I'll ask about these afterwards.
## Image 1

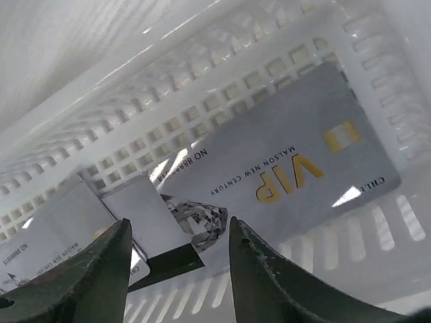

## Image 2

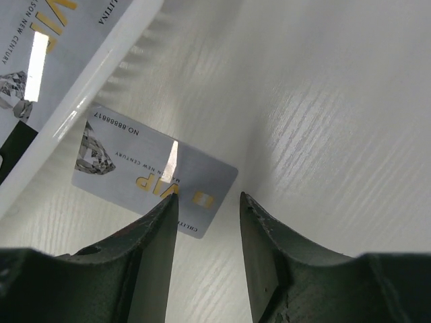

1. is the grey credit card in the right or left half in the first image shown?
right
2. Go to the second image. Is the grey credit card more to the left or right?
left
